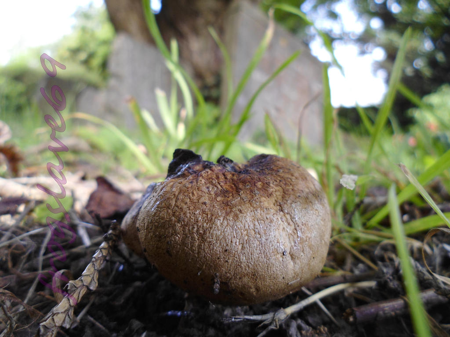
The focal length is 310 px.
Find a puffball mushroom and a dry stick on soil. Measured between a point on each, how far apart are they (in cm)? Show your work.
Puffball mushroom: at (233, 227), depth ≈ 7.3 cm
Dry stick on soil: at (389, 307), depth ≈ 8.4 cm
Difference in the image plane ≈ 4.9 cm
Depth difference = 8.4 - 7.3 = 1.1 cm
Total distance = √(difference in the image plane² + depth difference²) = √(4.9² + 1.1²) = 5.0 cm
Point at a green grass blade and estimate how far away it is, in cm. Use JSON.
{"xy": [386, 103], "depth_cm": 11.3}
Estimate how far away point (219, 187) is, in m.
0.079
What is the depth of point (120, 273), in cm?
9.4
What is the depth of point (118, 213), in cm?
10.9
